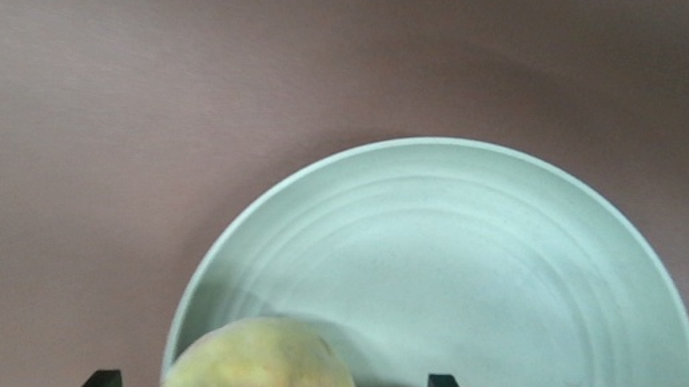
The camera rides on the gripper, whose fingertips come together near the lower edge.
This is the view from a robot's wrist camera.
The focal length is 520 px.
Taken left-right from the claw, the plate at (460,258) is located 3.1 inches right.
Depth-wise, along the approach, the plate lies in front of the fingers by 3.1 inches.
